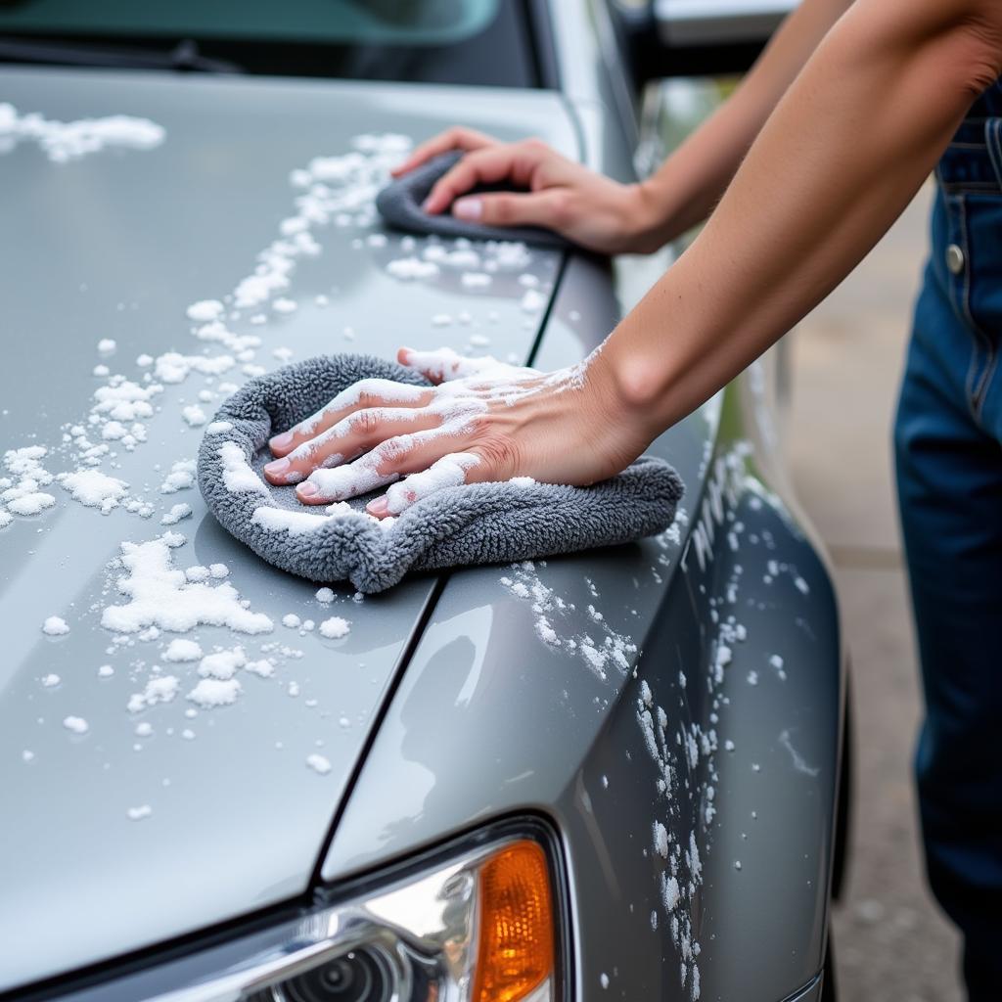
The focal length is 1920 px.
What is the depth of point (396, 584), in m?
1.293
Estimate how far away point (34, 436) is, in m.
1.390
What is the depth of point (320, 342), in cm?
152.4
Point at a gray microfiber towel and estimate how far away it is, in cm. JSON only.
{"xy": [427, 519], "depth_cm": 127.8}
